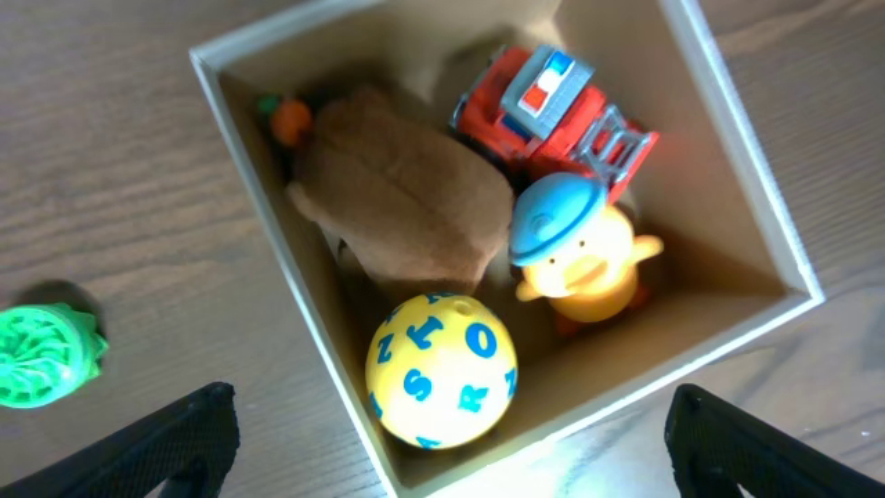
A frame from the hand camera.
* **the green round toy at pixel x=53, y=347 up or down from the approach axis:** Down
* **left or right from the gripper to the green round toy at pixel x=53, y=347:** Left
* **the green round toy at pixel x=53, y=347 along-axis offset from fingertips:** 4.3 inches
